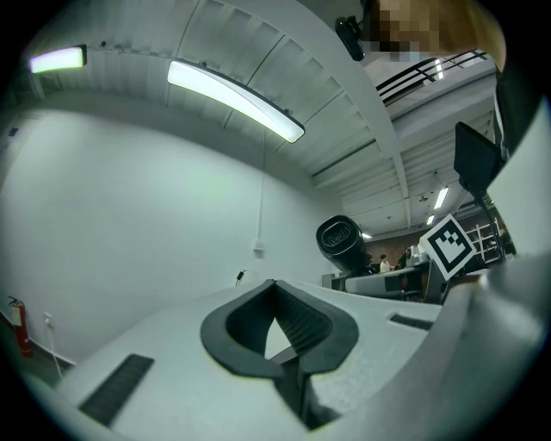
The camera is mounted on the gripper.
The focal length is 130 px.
What's the distance to the surface at <257, 275> from the camera position? Report lengths in meters.
0.9m

Report the depth value at the surface at <370, 232>. Report lengths in meters.
5.3m

Quick one: the surface at <375, 134> or the surface at <324, 175>, which is farther out from the camera?
the surface at <324, 175>

What's the distance from my viewpoint to the surface at <290, 191>? Report lengths in meters.
1.7m

Distance, the surface at <375, 134> to the surface at <306, 229>? Report lengths in meters.
1.4m

So how far away from us is the surface at <306, 229> in this picture? Report lengths in meters.
1.7m

